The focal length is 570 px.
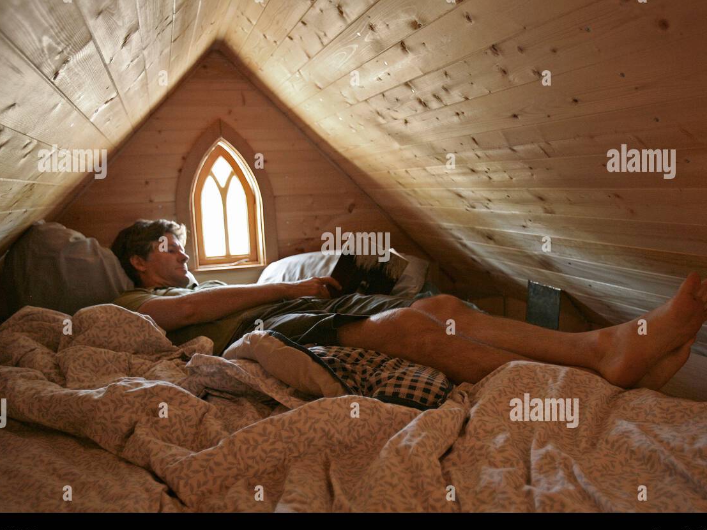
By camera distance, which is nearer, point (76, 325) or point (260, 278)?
point (76, 325)

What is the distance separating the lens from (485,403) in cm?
133

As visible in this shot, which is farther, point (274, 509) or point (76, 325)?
point (76, 325)

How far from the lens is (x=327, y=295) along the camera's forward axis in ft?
8.09

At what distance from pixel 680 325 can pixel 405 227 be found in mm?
2168

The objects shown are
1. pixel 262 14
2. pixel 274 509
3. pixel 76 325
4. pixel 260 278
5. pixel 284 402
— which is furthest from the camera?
pixel 260 278

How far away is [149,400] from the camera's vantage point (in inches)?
51.0

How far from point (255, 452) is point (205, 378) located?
454 mm

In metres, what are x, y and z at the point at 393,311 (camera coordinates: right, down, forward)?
(0.13, 0.15, 1.83)

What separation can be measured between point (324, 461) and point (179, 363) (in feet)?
2.60

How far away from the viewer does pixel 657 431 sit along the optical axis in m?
1.19

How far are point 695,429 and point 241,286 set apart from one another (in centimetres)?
164

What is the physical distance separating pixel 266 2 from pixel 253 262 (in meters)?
1.76

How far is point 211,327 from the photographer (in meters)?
2.18

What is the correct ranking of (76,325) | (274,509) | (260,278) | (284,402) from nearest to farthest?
(274,509) → (284,402) → (76,325) → (260,278)

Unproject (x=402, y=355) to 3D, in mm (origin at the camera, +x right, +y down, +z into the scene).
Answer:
(150, 276, 1733)

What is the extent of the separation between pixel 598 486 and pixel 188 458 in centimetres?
77

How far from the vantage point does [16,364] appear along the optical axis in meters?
1.63

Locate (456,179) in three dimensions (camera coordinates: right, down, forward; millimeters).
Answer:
(422, -353, 2348)

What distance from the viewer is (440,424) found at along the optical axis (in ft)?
3.92

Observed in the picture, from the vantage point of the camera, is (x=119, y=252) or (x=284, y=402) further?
(x=119, y=252)

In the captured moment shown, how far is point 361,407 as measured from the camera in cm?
124

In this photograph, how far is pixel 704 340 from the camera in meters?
2.26
